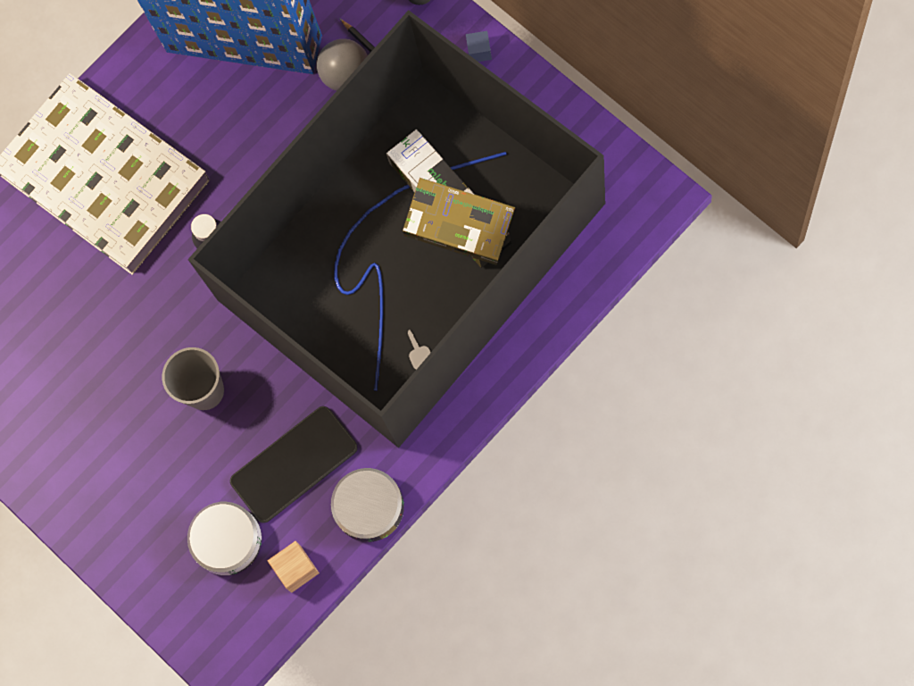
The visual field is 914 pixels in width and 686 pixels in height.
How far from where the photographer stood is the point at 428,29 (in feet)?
7.495

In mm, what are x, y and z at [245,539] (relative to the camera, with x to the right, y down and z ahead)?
(-252, 234, 2279)

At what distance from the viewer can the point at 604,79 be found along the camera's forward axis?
3.204 metres

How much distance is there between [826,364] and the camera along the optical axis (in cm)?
310.4

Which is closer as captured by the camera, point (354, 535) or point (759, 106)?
point (354, 535)

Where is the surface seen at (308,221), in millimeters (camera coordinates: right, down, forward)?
(-187, -154, 2412)

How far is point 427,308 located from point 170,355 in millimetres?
327

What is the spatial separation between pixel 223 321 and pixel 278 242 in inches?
4.74

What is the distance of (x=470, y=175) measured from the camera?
2409 mm

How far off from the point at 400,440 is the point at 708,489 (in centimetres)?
89.8

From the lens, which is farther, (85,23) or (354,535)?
(85,23)

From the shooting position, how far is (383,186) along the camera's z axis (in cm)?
241.6

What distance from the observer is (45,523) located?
2.342 meters

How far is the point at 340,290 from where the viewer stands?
7.811 feet

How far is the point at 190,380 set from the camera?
2.369 meters

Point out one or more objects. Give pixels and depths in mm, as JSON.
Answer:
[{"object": "box", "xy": [458, 221], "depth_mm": 2259}, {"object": "key", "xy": [417, 352], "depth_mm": 2352}]

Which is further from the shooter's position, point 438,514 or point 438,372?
point 438,514

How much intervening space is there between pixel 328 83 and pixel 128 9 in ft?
3.538
